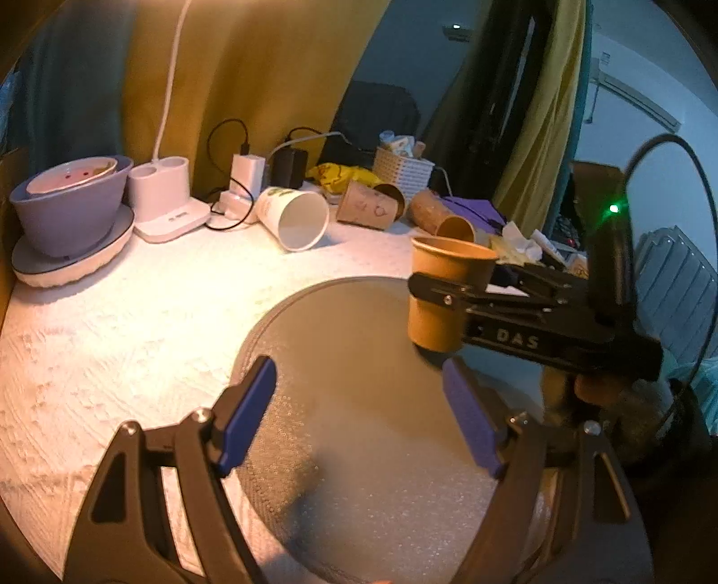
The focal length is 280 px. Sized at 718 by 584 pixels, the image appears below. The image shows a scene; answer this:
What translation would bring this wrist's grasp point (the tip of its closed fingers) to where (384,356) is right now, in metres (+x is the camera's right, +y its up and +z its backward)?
(0.022, -0.018, -0.084)

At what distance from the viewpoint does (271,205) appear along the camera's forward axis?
296 mm

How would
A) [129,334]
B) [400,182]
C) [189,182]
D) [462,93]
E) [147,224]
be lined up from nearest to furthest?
[129,334], [147,224], [189,182], [400,182], [462,93]

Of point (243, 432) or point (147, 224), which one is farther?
point (147, 224)

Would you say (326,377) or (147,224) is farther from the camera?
(147,224)

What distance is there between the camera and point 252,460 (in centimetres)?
12.0

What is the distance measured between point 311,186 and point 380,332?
0.34 m

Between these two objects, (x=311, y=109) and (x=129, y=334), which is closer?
(x=129, y=334)

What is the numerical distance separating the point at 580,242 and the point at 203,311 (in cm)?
195.4

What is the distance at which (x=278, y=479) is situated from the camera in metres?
0.12

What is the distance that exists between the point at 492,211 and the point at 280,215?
0.57 metres

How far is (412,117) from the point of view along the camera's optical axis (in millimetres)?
803

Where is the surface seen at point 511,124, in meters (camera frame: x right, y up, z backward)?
(0.653, 0.701, -0.868)

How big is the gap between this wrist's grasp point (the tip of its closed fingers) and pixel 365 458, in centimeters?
6.5

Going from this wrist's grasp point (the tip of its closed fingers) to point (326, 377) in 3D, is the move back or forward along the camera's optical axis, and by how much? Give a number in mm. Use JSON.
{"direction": "forward", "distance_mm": 54}

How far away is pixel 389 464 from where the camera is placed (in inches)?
5.53

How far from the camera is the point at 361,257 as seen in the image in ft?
1.15

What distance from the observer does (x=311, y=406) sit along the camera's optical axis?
162 mm

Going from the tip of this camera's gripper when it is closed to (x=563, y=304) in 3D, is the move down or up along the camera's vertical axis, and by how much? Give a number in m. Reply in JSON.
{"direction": "up", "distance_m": 0.027}

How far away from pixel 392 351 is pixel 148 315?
0.20m

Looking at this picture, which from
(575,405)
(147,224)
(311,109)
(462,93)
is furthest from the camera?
(462,93)

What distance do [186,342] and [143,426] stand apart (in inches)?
2.87

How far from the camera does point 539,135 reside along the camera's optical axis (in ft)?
2.77

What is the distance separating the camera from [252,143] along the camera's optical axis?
0.35m

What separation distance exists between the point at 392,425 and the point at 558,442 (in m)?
0.12

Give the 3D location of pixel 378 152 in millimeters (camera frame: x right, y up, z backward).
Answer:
(46, 289, -525)

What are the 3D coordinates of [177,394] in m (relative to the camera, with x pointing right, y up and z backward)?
(-0.111, -0.064, -0.136)
